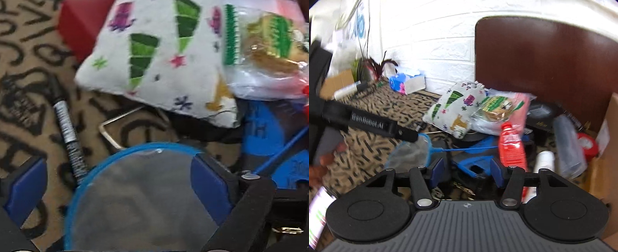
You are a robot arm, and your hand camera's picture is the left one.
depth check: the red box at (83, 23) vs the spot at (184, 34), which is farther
the red box at (83, 23)
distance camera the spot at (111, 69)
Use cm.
20.8 cm
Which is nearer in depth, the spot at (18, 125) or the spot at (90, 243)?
the spot at (90, 243)
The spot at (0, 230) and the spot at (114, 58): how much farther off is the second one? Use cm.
13.7 cm
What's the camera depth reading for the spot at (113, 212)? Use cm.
19.3 cm
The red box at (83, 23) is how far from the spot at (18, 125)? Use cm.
9.3 cm
